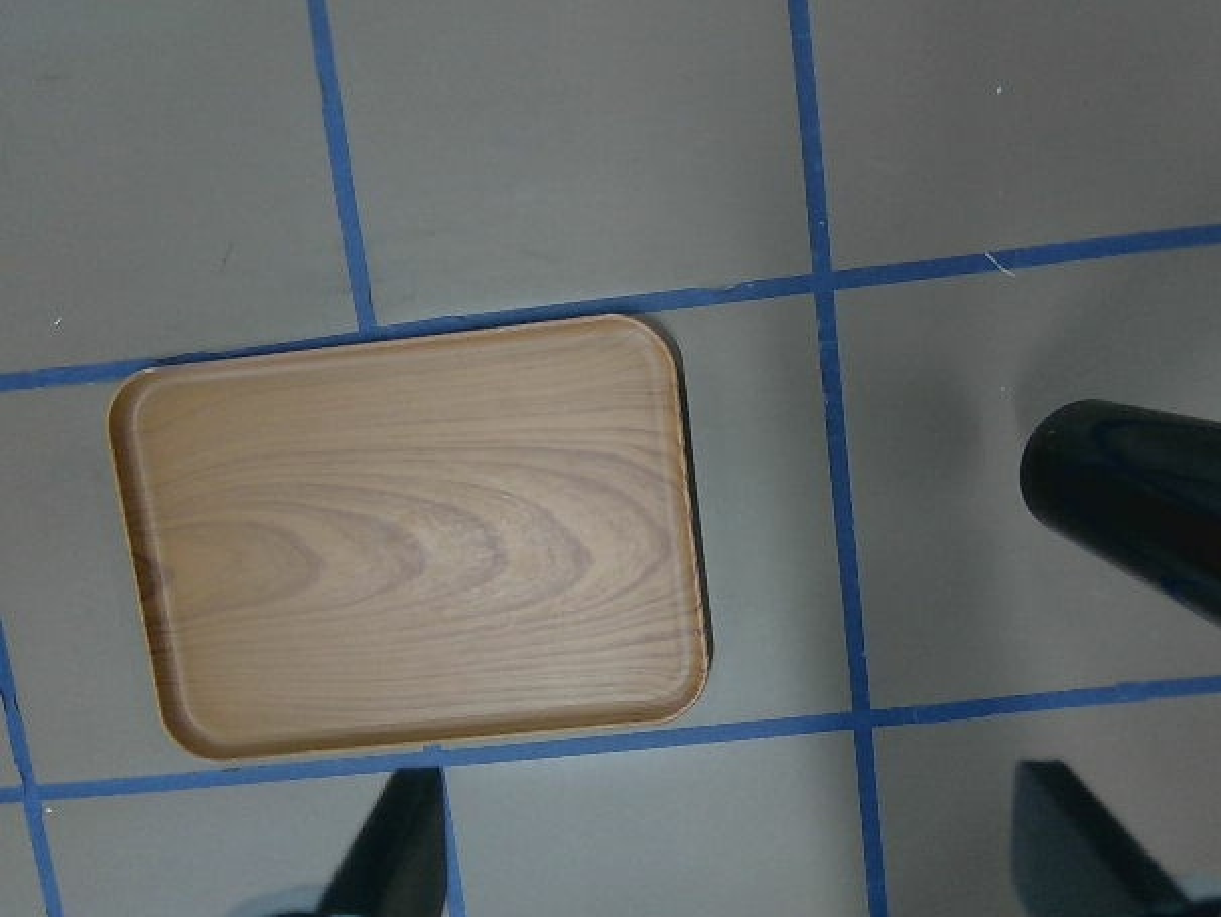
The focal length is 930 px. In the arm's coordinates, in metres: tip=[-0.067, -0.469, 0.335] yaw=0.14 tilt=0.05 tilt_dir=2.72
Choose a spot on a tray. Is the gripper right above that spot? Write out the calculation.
Tray: pixel (418, 539)
Where the gripper would land: (703, 501)
Offset right in the picture ≈ -0.158 m
Offset up in the picture ≈ -0.018 m
Picture right, in the arm's axes = (cos(yaw), sin(yaw)) = (cos(0.14), sin(0.14)) = (0.990, 0.140)
Picture up, in the arm's axes = (-sin(yaw), cos(yaw)) = (-0.140, 0.990)
Move = offset right · picture right + offset up · picture up = -0.158 · (0.990, 0.140) + (-0.018) · (-0.140, 0.990) = (-0.154, -0.040) m
Target = tip + move = (-0.067, -0.469) + (-0.154, -0.040) = (-0.221, -0.509) m
Distance to move = √((-0.154)² + (-0.040)²) = 0.159 m
Lined up (within 0.02 m)? 0.159 ≥ 0.02, so no
